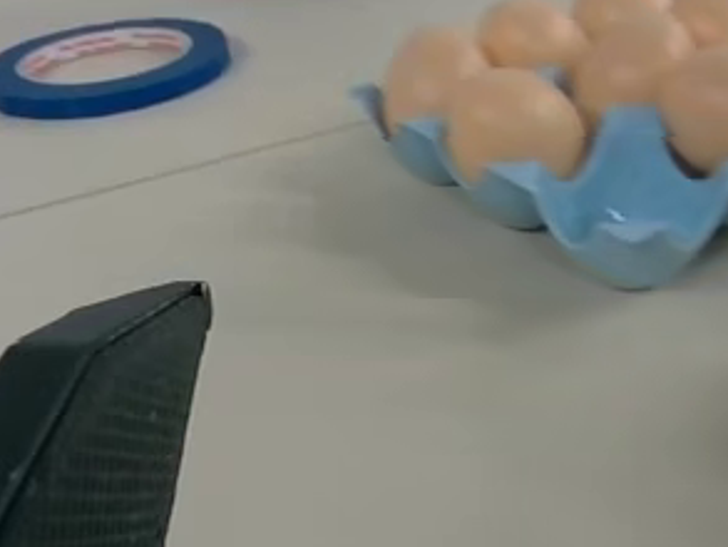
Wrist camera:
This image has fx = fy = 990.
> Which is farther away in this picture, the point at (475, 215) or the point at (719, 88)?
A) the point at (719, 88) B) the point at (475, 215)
B
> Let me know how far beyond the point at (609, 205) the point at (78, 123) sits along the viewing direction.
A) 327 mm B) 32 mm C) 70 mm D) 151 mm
D
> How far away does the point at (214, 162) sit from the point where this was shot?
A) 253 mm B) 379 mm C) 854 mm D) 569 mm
B
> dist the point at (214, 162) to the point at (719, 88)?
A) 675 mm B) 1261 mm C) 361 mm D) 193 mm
D
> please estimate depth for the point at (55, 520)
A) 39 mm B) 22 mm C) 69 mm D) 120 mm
C
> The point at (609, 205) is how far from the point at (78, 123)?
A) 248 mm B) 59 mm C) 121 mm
A
